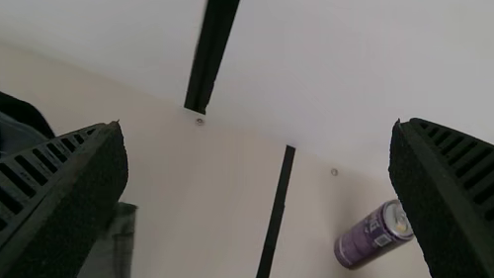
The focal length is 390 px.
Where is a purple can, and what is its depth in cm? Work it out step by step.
Pixel: (385, 230)
Endpoints: (362, 220), (380, 254)
Apparent span = √((380 − 362)² + (254 − 220)²) = 38 px
Real span ≈ 5.1 cm
Depth = focal length × real span / apparent span = 390 × 5.1 / 38 = 52.3 cm
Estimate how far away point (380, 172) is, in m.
0.715
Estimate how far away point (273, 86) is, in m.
0.602
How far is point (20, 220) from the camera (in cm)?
7.2
